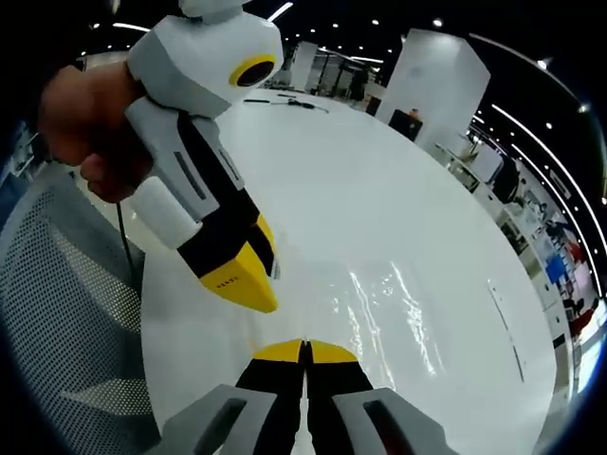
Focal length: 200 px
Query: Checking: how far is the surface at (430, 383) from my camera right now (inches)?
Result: 6.2 in
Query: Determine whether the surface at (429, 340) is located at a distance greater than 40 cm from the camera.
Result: no
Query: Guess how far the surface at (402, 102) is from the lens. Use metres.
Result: 1.658 m
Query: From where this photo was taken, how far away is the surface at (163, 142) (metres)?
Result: 0.063 m
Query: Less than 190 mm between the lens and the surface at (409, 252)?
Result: no
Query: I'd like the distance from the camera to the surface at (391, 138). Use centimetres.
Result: 90.2 cm
